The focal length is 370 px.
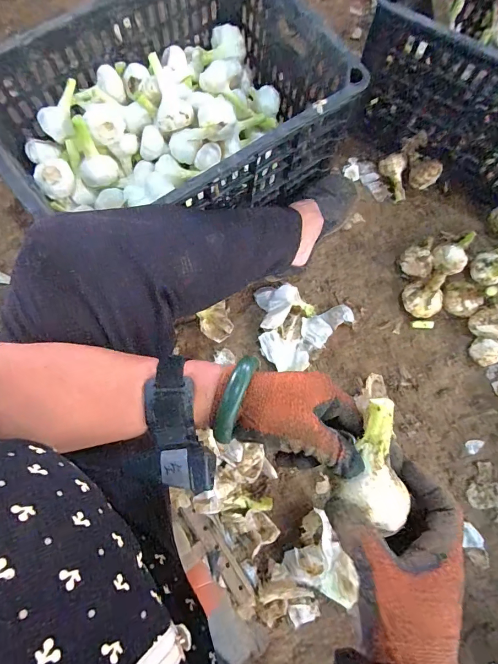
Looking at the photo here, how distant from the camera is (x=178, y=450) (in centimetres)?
27.9

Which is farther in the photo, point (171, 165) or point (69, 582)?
point (171, 165)

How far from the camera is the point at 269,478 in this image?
567mm

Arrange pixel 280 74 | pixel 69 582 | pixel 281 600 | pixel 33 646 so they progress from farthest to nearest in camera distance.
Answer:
pixel 280 74 > pixel 281 600 > pixel 69 582 > pixel 33 646

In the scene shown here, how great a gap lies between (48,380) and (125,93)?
479 millimetres

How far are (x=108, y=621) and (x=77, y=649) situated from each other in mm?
17

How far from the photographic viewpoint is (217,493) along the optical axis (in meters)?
0.534

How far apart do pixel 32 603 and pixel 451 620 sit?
23.3 cm

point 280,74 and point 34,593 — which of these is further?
point 280,74

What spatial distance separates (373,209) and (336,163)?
111 millimetres

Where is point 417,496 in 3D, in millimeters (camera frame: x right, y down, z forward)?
(127, 124, 274)

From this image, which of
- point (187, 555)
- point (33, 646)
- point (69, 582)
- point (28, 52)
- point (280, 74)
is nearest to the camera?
point (33, 646)

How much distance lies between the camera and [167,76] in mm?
533

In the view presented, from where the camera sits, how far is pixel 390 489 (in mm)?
264

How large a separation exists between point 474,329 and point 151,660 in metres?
0.598

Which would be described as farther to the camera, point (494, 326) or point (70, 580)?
point (494, 326)

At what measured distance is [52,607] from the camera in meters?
0.152

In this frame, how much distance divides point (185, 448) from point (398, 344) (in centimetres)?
44.6

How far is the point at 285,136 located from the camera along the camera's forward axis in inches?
17.67

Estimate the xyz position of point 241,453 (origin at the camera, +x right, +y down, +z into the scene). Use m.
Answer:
(-0.012, 0.186, 0.556)

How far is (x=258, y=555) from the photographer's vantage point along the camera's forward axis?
541mm

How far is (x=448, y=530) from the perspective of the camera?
251mm

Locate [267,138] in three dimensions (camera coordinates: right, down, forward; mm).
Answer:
(22, -232, 438)
